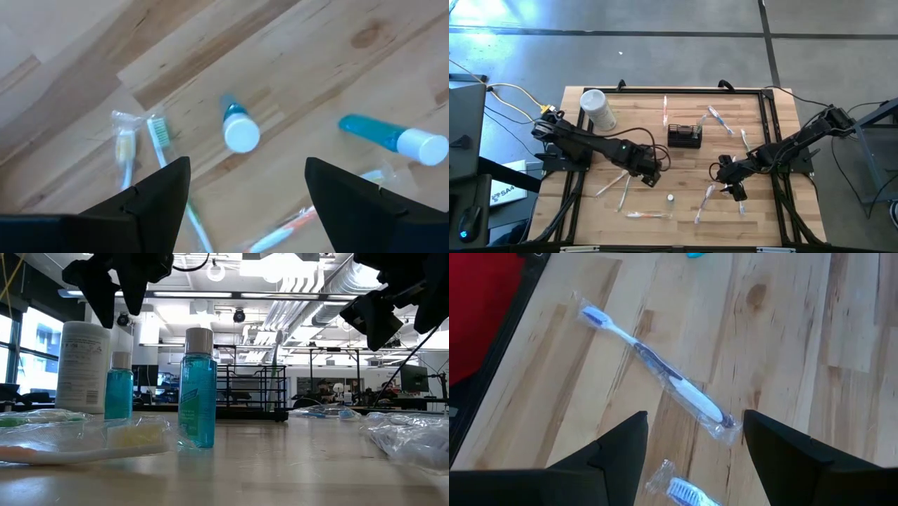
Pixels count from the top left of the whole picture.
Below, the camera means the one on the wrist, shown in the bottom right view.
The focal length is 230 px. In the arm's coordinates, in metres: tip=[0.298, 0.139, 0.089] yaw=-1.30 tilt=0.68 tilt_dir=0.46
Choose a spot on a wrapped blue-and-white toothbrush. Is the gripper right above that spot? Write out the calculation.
Wrapped blue-and-white toothbrush: at (667, 376)
Spot straight below the gripper: (707, 433)
Offset right in the image ~ -0.035 m
Offset up in the image ~ 0.052 m
Image right, in the arm's axes = (cos(yaw), sin(yaw)) = (cos(-1.30), sin(-1.30)) = (0.267, -0.964)
Image up, in the arm's axes = (-sin(yaw), cos(yaw)) = (0.964, 0.267)
Move = offset right * image right + offset up * image up = -0.035 * (0.267, -0.964) + 0.052 * (0.964, 0.267) = (0.041, 0.048) m
New position = tip + move = (0.298, 0.139) + (0.041, 0.048) = (0.339, 0.187) m
Distance to move = sqrt(0.041**2 + 0.048**2) = 0.063 m
Lined up (within 0.02 m)? 0.063 >= 0.02, so no
